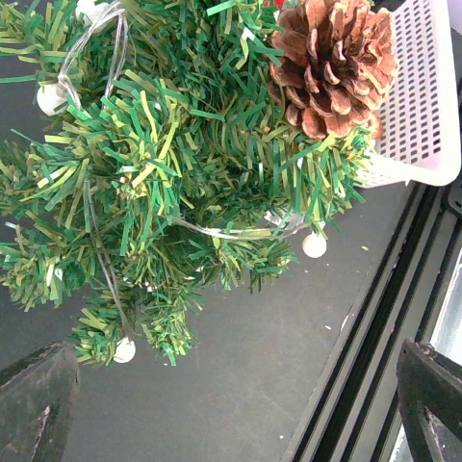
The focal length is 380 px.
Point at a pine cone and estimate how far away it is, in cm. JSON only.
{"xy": [336, 74], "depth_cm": 11.3}
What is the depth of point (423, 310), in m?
0.439
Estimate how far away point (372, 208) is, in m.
0.461
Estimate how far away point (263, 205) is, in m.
0.172
